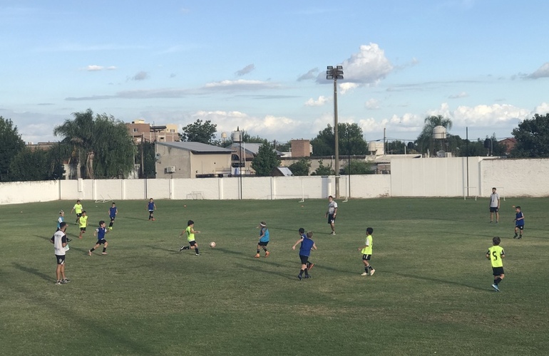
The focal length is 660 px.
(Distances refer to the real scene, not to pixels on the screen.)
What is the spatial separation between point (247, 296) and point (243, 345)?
5378 millimetres

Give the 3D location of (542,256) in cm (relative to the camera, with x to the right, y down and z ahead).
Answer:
(1061, 311, 2597)

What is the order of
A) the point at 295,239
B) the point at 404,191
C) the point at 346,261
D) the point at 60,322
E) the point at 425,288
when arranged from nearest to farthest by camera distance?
the point at 60,322, the point at 425,288, the point at 346,261, the point at 295,239, the point at 404,191

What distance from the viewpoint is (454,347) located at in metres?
13.9

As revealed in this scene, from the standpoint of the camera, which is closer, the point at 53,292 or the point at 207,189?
the point at 53,292

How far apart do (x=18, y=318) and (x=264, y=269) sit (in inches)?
381

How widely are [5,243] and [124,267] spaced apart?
12.6m

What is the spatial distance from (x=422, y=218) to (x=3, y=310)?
31.6 meters

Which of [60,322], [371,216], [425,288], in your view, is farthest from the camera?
[371,216]

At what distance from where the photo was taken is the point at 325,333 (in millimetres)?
15266

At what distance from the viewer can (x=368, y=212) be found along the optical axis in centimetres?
5106

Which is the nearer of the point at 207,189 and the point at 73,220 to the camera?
the point at 73,220

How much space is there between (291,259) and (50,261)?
1042 centimetres

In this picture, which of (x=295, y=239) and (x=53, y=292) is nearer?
(x=53, y=292)

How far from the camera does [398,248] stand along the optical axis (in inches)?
1161

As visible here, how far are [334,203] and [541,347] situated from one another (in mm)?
22503

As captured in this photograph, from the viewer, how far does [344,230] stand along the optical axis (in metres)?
38.0

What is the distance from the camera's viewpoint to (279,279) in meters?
22.6

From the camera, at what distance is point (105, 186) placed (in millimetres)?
77938

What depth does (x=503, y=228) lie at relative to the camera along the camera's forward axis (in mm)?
36500

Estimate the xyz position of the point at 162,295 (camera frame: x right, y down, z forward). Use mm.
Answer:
(-3439, 3614, 20125)

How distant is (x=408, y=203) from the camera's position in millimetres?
58625

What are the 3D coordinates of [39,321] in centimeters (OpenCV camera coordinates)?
(-617, 377, 1725)
